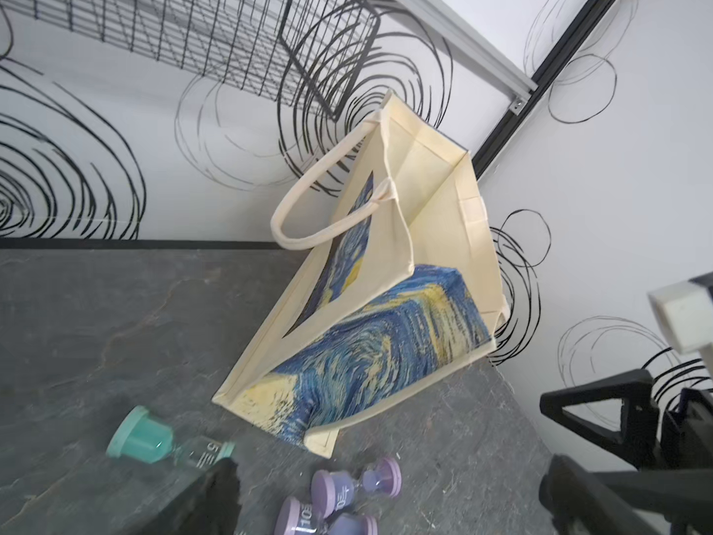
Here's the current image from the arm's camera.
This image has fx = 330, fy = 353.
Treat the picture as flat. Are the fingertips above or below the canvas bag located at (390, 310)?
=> Below.
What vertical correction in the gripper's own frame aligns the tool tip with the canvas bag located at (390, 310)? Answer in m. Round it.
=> 0.09 m down.
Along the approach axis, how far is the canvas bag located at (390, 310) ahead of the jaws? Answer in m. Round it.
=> 0.21 m.
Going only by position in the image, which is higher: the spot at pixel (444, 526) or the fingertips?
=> The fingertips.
